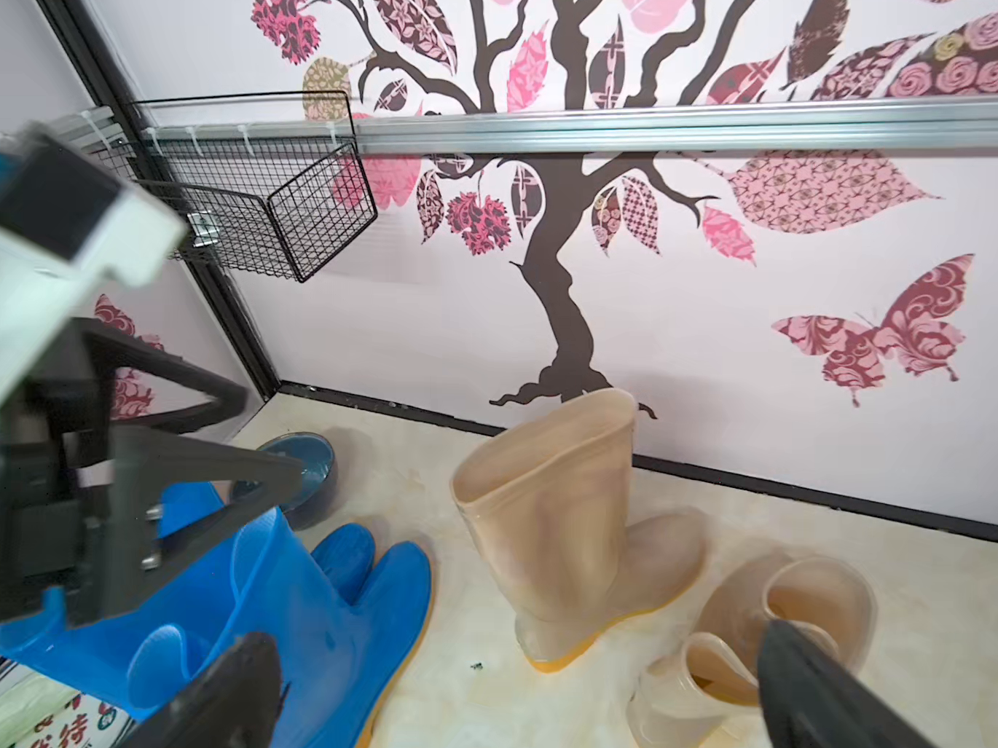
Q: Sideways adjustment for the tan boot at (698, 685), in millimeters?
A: For the tan boot at (698, 685): 97 millimeters right.
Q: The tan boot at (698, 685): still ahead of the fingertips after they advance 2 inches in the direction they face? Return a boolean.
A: true
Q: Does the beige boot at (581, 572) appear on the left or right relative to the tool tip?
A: That's right.
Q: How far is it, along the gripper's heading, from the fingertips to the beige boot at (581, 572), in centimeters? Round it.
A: 26 centimeters from the fingertips.
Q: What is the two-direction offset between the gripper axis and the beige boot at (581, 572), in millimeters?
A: You'd move 56 millimeters right and 261 millimeters down.
